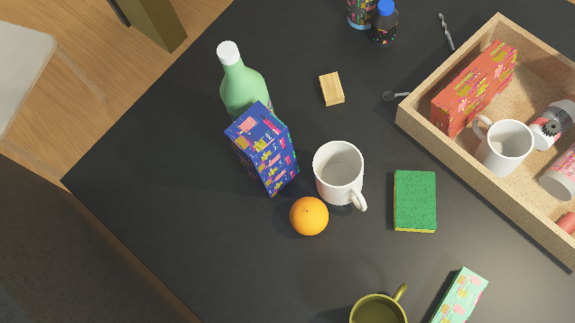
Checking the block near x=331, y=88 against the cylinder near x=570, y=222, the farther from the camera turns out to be the block.
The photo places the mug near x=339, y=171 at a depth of 94.4 cm.
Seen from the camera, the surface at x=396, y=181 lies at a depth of 90.2 cm.
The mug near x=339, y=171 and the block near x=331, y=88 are 16.5 cm apart.
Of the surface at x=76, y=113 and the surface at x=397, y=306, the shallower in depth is the surface at x=397, y=306.
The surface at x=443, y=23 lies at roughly 102.5 cm from the camera.
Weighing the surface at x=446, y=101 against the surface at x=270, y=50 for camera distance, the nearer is the surface at x=446, y=101.
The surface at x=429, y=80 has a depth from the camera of 91.0 cm.
